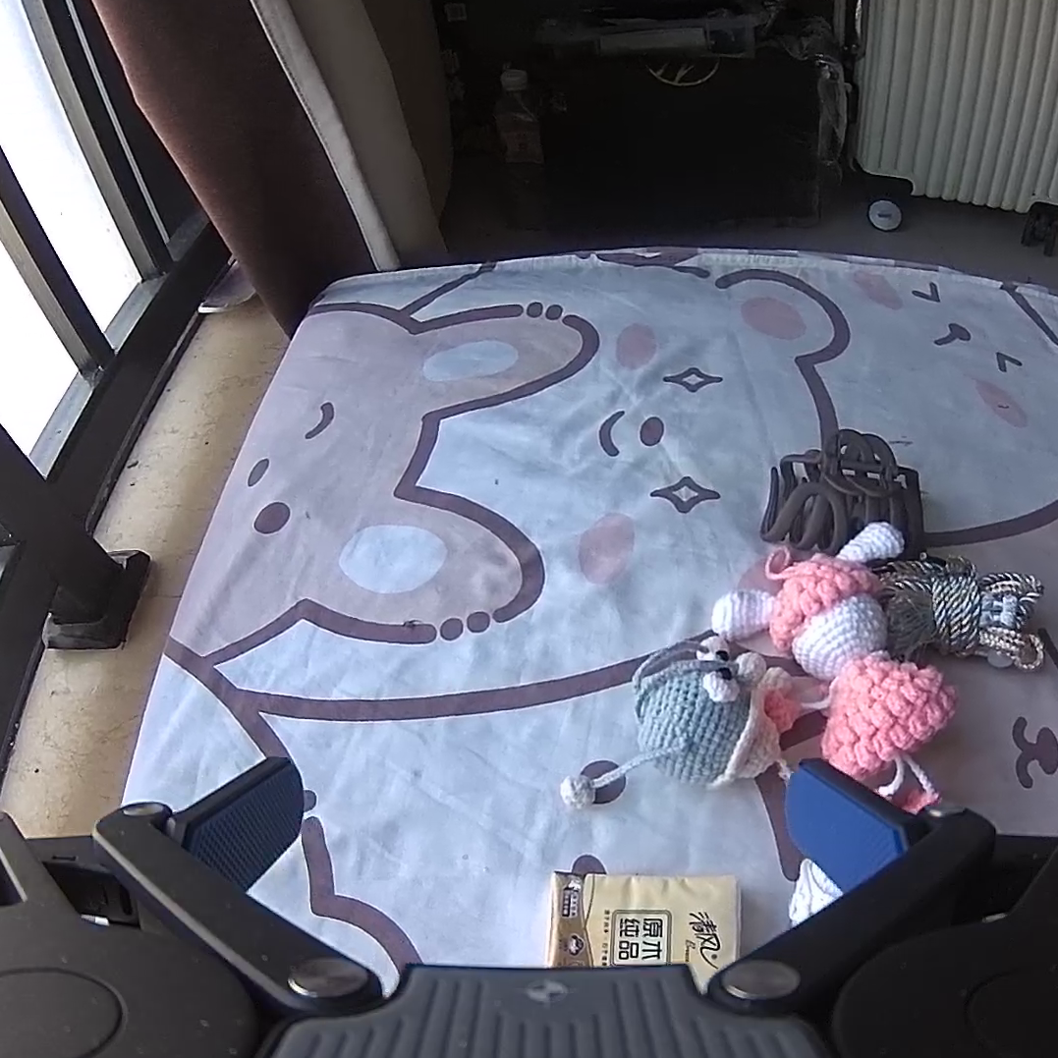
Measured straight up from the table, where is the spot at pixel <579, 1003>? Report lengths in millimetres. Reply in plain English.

Its height is 249 millimetres.

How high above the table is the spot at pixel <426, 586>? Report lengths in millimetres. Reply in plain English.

Its height is 0 millimetres.

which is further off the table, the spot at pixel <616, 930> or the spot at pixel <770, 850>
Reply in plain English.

The spot at pixel <616, 930> is higher.

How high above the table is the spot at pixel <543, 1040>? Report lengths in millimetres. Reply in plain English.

It's 252 millimetres up.

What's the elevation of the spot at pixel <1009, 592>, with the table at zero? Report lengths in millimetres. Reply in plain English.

It's 33 millimetres up.

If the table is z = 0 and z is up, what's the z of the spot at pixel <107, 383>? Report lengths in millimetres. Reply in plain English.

Its height is 50 millimetres.

